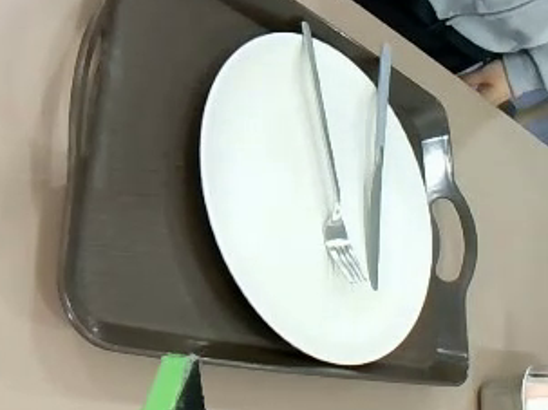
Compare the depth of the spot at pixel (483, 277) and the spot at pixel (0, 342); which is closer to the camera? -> spot at pixel (0, 342)
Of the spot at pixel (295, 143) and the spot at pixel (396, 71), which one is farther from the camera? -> spot at pixel (396, 71)
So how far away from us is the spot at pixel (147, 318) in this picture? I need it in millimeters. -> 375
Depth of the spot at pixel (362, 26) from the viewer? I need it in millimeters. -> 623
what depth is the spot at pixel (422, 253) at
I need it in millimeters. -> 562
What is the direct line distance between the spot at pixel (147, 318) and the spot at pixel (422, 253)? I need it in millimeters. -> 277
